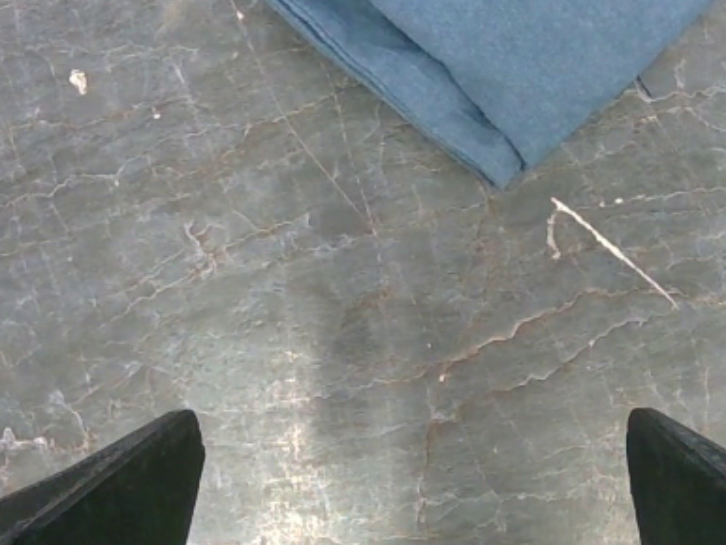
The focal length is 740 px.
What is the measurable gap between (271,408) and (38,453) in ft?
0.318

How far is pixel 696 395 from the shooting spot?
0.292m

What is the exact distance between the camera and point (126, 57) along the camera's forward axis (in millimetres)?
316

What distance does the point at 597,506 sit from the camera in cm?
29.0

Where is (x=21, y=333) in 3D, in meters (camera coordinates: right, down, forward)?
(-0.139, 0.025, 0.309)

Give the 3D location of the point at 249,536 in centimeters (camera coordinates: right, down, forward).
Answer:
(-4.6, 10.8, 29.7)

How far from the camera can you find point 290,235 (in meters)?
0.306

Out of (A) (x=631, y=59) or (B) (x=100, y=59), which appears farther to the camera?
(B) (x=100, y=59)

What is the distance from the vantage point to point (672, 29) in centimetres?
28.4

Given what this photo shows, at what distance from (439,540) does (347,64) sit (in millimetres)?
193

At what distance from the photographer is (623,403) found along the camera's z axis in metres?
0.294

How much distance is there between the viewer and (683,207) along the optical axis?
29.9 centimetres

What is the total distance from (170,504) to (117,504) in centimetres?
2.4

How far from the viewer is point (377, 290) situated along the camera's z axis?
0.993 feet

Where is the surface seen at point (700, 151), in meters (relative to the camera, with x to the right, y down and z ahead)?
(0.141, -0.051, 0.300)

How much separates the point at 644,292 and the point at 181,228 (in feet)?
0.632

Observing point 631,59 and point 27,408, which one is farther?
point 27,408

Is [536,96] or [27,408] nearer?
[536,96]

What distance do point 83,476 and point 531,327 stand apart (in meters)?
0.220

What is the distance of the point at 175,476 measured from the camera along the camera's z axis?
5.24 inches

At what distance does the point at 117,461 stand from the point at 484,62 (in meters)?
0.213
